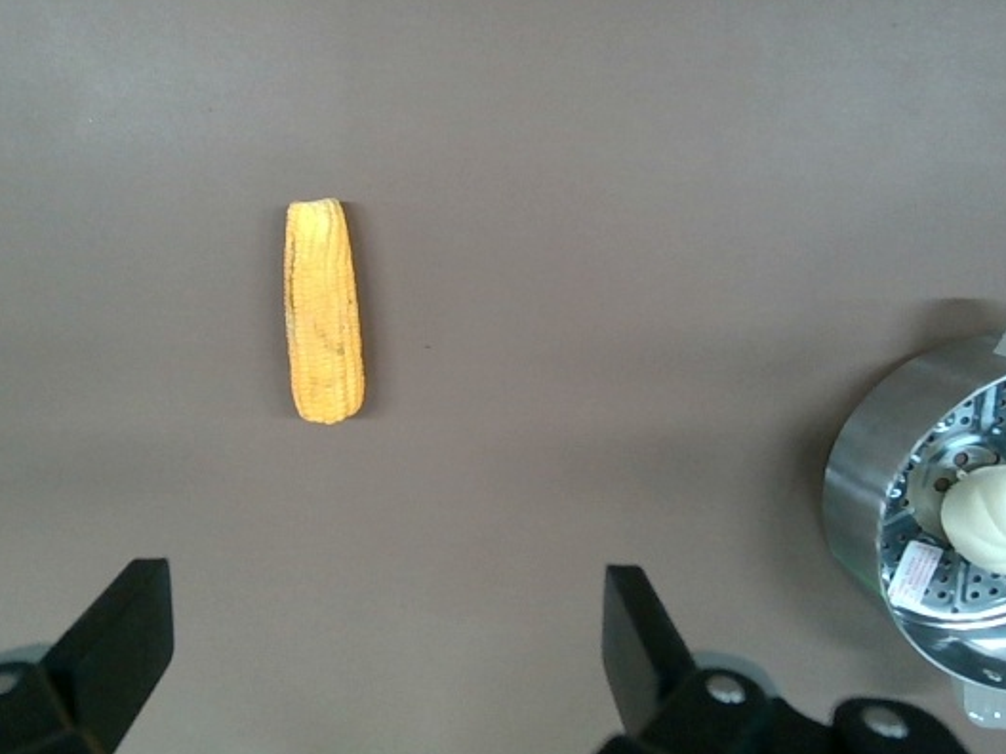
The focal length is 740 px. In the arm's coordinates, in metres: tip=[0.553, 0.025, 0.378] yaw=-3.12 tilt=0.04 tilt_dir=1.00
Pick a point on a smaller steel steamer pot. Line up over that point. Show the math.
Smaller steel steamer pot: pixel (877, 501)
Going straight down, the gripper lands at: (434, 317)
Gap right in the picture ≈ 0.297 m
Gap up in the picture ≈ -0.116 m
Picture right, in the arm's axes = (cos(yaw), sin(yaw)) = (cos(-3.12), sin(-3.12)) = (-1.000, -0.022)
Picture up, in the arm's axes = (-sin(yaw), cos(yaw)) = (0.022, -1.000)
Move = gap right × picture right + gap up × picture up = 0.297 × (-1.000, -0.022) + (-0.116) × (0.022, -1.000) = (-0.300, 0.109) m
Target = tip + move = (0.553, 0.025) + (-0.300, 0.109) = (0.253, 0.134) m
Distance to move = √((-0.300)² + 0.109²) = 0.319 m
Already lined up (within 0.02 m)? 0.319 ≥ 0.02, so no
